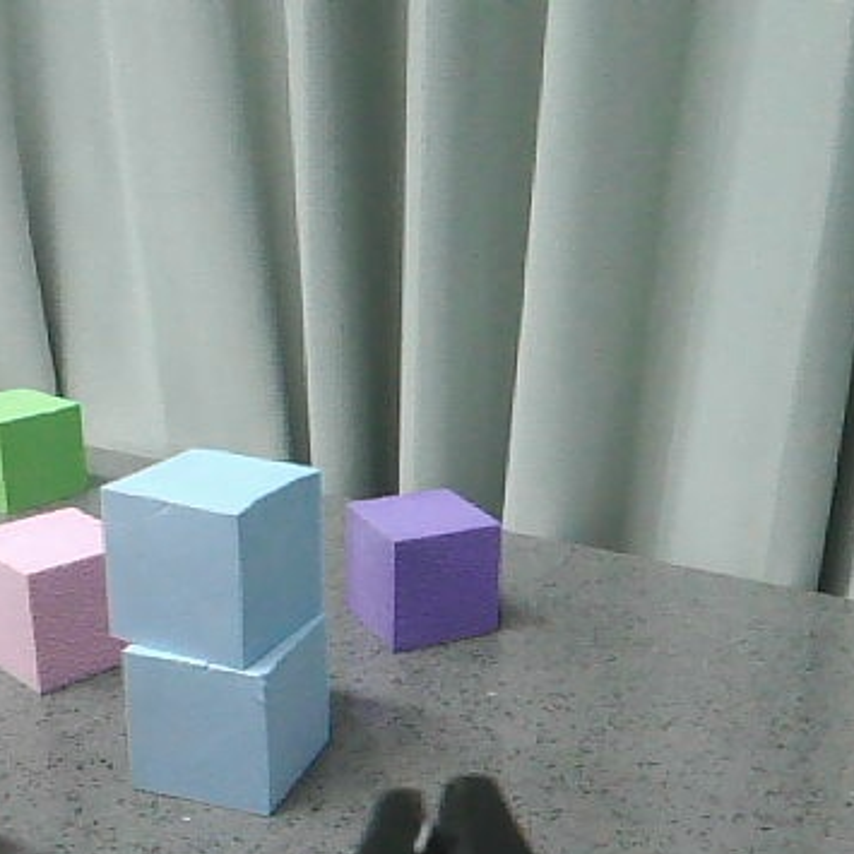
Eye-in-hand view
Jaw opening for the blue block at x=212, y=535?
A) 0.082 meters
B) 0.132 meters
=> A
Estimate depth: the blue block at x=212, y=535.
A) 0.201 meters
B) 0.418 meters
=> B
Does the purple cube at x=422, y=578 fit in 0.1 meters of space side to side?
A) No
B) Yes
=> B
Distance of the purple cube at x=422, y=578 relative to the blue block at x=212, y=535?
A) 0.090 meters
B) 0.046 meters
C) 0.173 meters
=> C
